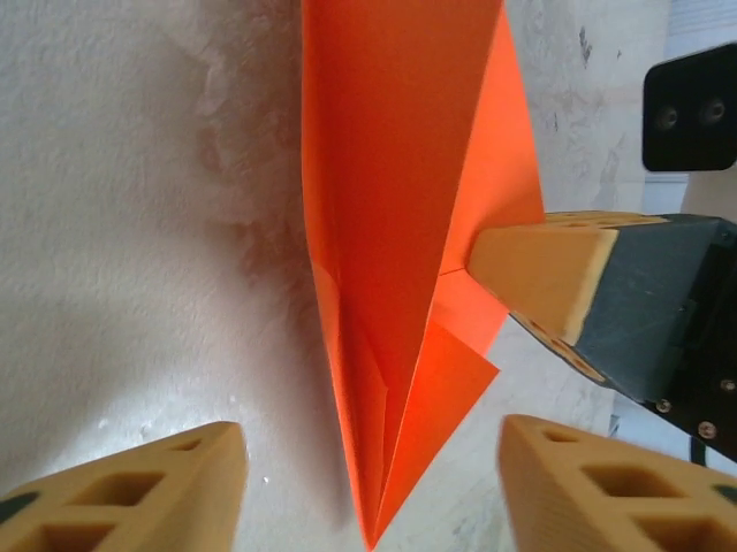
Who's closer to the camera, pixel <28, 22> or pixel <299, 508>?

pixel <28, 22>

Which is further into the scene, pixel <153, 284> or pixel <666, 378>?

pixel <666, 378>

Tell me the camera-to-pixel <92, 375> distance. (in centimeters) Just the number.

9.6

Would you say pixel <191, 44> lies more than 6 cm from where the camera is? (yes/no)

Yes.

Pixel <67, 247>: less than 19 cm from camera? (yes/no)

Yes.

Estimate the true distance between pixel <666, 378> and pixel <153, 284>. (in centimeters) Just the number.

15.4

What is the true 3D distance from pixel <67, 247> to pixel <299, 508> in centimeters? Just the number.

11.4

